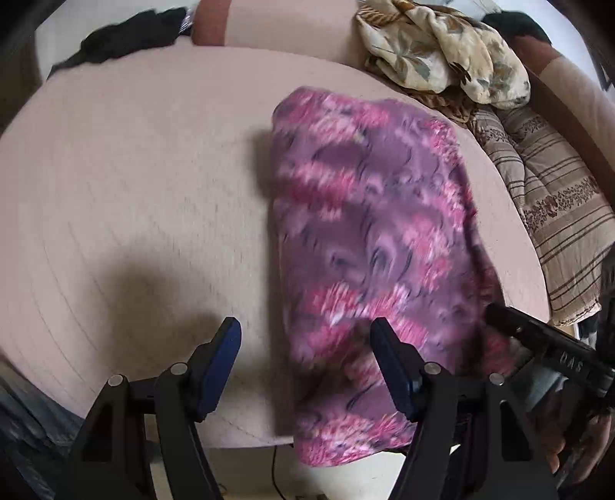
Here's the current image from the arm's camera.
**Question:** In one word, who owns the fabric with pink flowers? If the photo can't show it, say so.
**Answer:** Unknown

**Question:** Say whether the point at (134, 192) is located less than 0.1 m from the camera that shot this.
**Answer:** No

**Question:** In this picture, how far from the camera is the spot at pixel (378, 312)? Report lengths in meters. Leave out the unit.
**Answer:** 0.13

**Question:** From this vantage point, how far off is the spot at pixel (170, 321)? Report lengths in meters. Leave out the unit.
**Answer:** 0.13

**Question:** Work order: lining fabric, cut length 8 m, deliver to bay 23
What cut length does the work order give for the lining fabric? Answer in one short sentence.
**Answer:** The cut length is 8 m.

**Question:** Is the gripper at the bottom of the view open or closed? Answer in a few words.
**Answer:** It is open.

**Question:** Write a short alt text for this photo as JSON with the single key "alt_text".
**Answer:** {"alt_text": "A purple cloth with pink flowers lying on a pale round table, with black gripper fingers in the foreground"}

